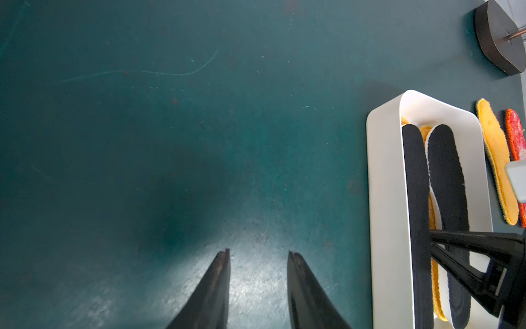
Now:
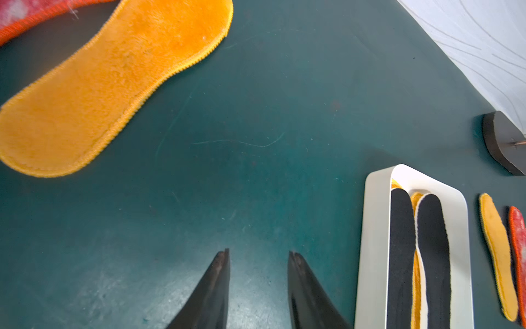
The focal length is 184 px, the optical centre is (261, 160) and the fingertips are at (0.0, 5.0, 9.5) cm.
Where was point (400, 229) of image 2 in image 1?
[413, 174]
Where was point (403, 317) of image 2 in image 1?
[423, 263]
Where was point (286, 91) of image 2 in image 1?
out of view
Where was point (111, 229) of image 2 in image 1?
out of view
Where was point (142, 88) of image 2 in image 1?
out of view
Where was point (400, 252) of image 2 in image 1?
[414, 197]
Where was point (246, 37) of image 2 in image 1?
out of view
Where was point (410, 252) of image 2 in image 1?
[424, 195]
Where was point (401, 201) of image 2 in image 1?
[411, 140]
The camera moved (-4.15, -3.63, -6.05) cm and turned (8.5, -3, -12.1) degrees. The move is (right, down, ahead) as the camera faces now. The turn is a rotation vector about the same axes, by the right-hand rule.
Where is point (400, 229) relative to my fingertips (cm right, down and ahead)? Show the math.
In image 1: (413, 174)
Lens distortion: small, but non-square pixels can throw off triangulation
Depth by eye ≈ 24.2 cm
Right of the camera ≈ 18.3 cm
Down from the camera ≈ 8.6 cm
Offset = (right, down, depth) - fingertips = (18.3, 8.6, 24.2) - (0.0, 5.0, 9.5) = (18.3, 3.6, 14.7) cm
Would the fingertips close on that exact spot? no
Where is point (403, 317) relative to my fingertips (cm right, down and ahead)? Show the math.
In image 1: (423, 263)
Lens distortion: small, but non-square pixels can throw off triangulation
Depth by eye ≈ 22.3 cm
Right of the camera ≈ 17.3 cm
Down from the camera ≈ 17.8 cm
Offset = (right, down, depth) - fingertips = (17.3, 17.8, 22.3) - (0.0, 5.0, 9.5) = (17.3, 12.8, 12.8) cm
Would the fingertips close on that exact spot? no
